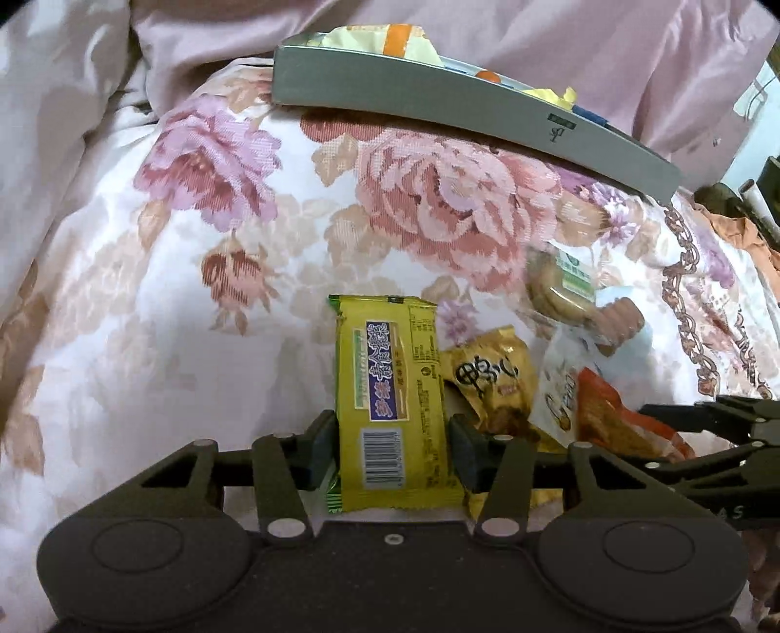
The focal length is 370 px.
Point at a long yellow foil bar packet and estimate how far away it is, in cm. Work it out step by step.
Location: (388, 372)
Opposite edges: (336, 404), (442, 397)
Apparent span = √((442 − 336)² + (404 − 397)²) = 106 px
Actual span ≈ 4.3 cm
Distance from the camera = focal length × actual span / apparent span = 370 × 4.3 / 106 = 15.0 cm
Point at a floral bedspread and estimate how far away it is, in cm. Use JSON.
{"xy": [171, 317], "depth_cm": 16.3}
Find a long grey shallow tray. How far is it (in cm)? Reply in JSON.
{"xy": [310, 75], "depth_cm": 15.8}
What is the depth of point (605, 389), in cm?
19.2
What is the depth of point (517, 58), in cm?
38.1
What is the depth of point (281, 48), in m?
0.142
